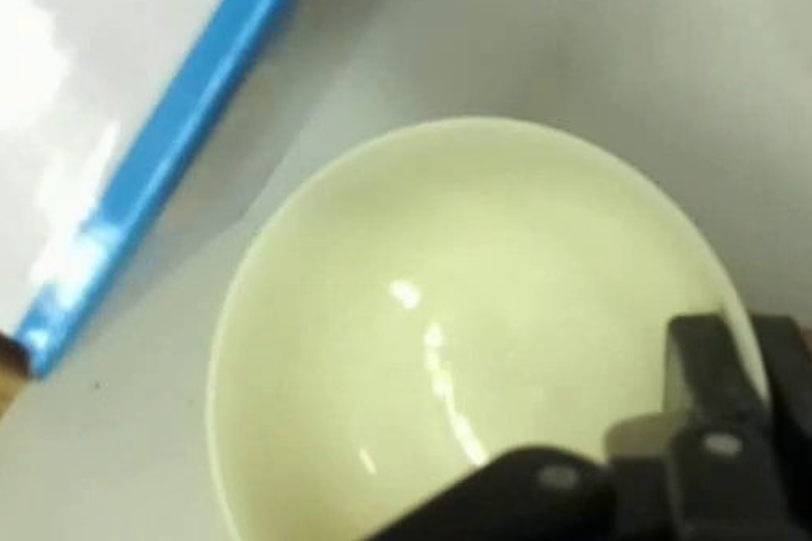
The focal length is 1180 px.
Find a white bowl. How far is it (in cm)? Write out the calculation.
Location: (466, 280)
Endpoints: (207, 414), (686, 216)
Apparent size = sqrt((686 - 207)^2 + (414 - 216)^2) = 518 px
Real size ≈ 7.8 cm
Distance from the camera = focal length * real size / apparent size = 1180 * 7.8 / 518 = 17.8 cm
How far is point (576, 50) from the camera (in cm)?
31.3
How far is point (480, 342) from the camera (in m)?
0.190
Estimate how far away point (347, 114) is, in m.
0.316
